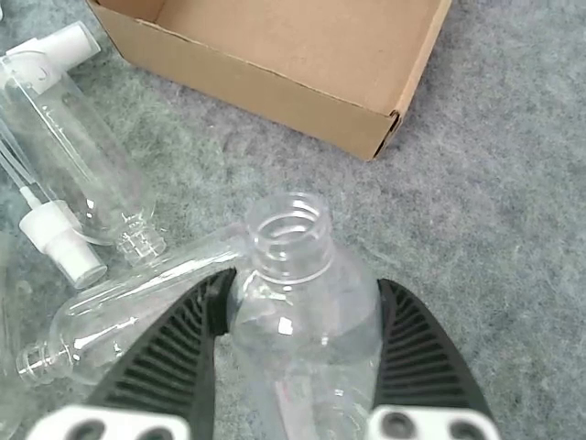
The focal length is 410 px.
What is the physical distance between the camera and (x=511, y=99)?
9.28 inches

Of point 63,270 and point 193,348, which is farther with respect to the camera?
point 63,270

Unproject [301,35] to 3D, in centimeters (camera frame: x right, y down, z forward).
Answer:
(0.7, -10.7, 24.3)

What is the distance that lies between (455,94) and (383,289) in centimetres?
16.0

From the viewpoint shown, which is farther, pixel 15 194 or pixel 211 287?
pixel 15 194

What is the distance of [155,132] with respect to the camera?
23.3cm

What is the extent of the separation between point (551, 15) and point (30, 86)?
30.2 centimetres

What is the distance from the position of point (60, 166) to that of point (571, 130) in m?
0.281

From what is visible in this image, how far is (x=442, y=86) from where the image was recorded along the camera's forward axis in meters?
0.237

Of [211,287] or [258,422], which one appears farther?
[258,422]

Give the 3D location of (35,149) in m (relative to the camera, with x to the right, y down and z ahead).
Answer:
(-0.137, -0.037, 0.224)

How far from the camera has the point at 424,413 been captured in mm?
74

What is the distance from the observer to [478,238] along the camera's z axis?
220mm

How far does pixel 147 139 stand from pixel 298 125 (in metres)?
0.085

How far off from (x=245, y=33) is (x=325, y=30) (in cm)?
4.7

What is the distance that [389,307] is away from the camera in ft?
0.375

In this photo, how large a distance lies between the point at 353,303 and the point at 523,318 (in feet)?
0.467

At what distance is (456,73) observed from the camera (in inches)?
9.41

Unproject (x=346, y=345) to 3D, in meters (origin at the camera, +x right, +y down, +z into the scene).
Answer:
(0.016, 0.035, 0.114)

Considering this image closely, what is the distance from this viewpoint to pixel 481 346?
8.25 inches

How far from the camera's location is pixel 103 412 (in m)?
0.077
